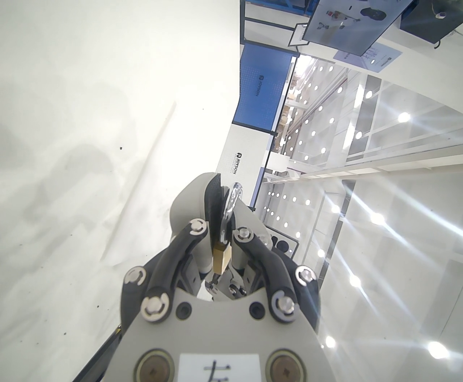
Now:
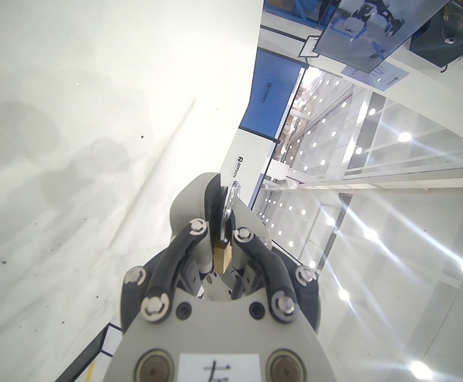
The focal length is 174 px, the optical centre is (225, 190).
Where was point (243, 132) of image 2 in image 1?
[237, 127]
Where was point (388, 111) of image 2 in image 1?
[385, 92]
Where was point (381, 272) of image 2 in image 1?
[390, 256]
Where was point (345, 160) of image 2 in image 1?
[345, 146]
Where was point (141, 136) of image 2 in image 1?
[120, 148]
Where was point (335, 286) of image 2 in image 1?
[345, 273]
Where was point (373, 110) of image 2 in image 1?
[370, 92]
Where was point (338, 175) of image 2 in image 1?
[339, 162]
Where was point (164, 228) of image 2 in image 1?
[161, 233]
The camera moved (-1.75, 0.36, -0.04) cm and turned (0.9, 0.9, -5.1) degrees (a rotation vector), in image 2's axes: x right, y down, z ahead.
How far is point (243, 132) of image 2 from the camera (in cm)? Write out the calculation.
In image 1: (237, 127)
Lens distortion: small
With the camera's turn undone = (237, 127) rotated by (-0.9, -0.9, 5.1) degrees = (240, 131)
Parallax in x = 240 - 243 = -3 px, too small to triangulate
Depth by eye: about 298.2 cm
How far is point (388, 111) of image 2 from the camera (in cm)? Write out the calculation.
In image 1: (385, 92)
Lens distortion: too large to triangulate
Depth by eye: about 493.6 cm
